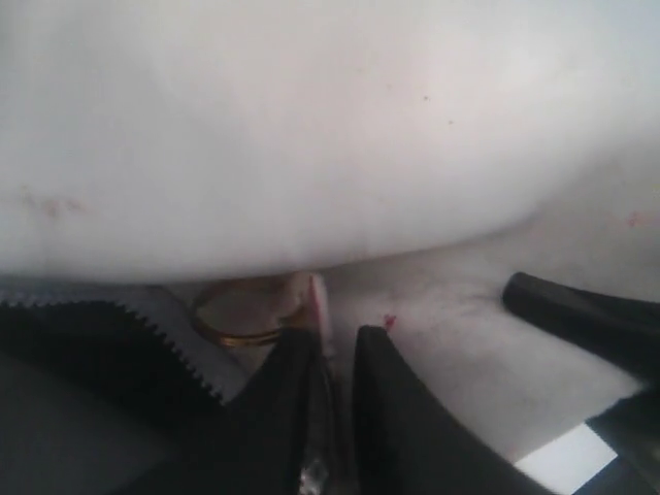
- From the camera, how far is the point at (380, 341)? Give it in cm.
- 10.6 cm
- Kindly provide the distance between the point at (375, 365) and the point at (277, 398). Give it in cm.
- 2.1 cm
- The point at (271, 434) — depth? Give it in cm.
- 7.3 cm
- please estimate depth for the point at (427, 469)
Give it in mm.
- 65 mm
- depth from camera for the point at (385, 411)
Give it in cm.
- 8.2 cm
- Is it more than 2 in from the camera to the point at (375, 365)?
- yes
